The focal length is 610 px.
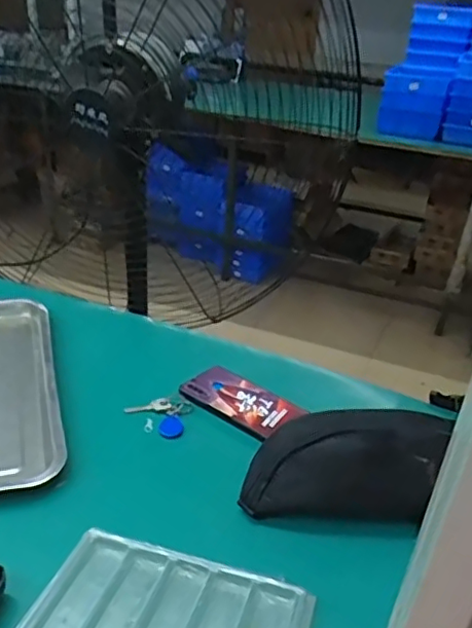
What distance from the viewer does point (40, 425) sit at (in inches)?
25.65

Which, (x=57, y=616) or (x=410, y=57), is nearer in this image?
(x=57, y=616)

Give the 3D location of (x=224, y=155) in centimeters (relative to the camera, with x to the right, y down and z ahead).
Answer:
(-5.1, -70.4, 289.1)

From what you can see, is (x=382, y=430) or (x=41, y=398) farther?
(x=41, y=398)

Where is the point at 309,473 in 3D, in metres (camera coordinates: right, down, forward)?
(0.067, 0.147, 0.541)

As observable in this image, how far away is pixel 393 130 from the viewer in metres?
2.244

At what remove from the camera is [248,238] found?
9.076ft

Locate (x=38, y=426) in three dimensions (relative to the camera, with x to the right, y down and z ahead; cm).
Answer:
(-21.5, 12.3, 65.2)

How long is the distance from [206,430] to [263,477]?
0.135 metres

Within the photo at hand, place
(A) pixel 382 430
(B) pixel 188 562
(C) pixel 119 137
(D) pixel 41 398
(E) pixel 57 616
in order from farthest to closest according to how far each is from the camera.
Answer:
(C) pixel 119 137
(D) pixel 41 398
(A) pixel 382 430
(B) pixel 188 562
(E) pixel 57 616

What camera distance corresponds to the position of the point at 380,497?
54.2cm

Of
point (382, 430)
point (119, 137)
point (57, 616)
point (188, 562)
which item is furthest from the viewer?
point (119, 137)

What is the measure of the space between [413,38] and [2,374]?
7.486 feet

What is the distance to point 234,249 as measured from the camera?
2895mm

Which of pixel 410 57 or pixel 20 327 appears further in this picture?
pixel 410 57

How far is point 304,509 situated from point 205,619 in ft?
0.463

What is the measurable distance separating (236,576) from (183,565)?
47 mm

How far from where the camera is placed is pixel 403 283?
2.762 meters

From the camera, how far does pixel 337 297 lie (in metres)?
2.834

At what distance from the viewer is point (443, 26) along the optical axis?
2442 mm

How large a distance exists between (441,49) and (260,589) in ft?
8.039

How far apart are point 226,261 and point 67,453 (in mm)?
2368

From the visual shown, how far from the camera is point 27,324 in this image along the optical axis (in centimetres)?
84.5
